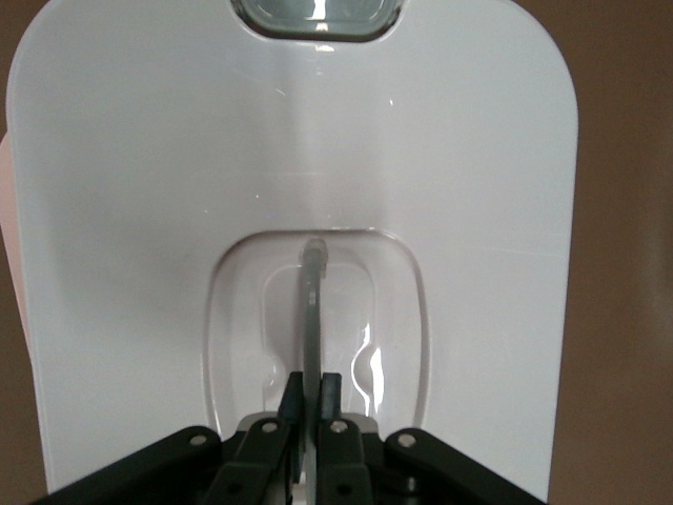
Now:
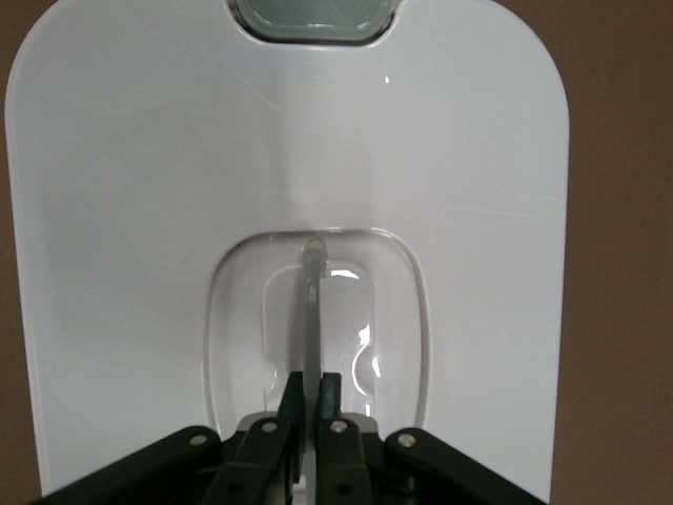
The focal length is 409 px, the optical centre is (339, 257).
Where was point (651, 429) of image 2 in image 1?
hidden
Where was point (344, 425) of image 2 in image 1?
on the gripper
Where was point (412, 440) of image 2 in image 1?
on the gripper
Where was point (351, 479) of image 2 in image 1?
on the gripper
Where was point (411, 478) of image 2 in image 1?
on the gripper
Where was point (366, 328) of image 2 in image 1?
moved
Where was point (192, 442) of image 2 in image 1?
on the gripper
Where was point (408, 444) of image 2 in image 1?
on the gripper
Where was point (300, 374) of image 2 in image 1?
on the gripper
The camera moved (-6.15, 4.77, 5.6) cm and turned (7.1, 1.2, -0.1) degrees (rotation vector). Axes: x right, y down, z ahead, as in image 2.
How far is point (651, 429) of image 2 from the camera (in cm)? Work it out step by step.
Match in image 1: hidden, so can't triangulate
Estimated depth ~ 38.3 cm
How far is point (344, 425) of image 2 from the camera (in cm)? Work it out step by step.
Match in image 1: it moves with the camera, so can't triangulate
Estimated depth ~ 11.9 cm
